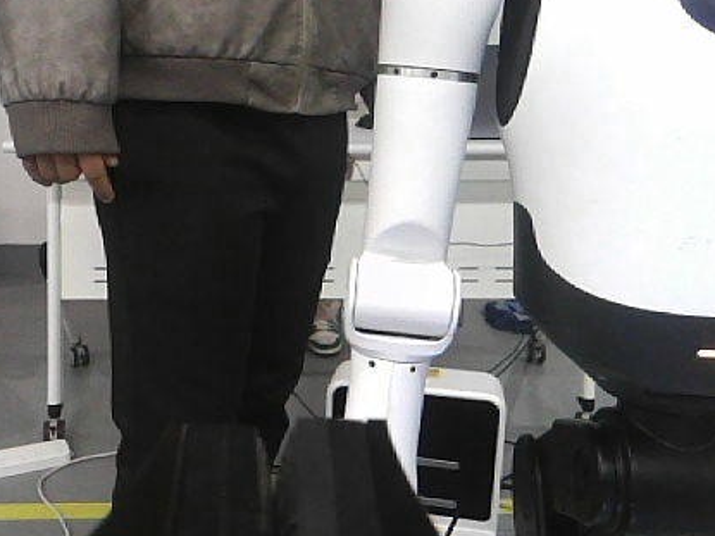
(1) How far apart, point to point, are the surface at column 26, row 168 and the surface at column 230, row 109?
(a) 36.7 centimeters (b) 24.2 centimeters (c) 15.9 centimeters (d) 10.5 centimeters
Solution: b
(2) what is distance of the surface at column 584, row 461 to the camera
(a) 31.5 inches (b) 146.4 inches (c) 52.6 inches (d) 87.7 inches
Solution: a
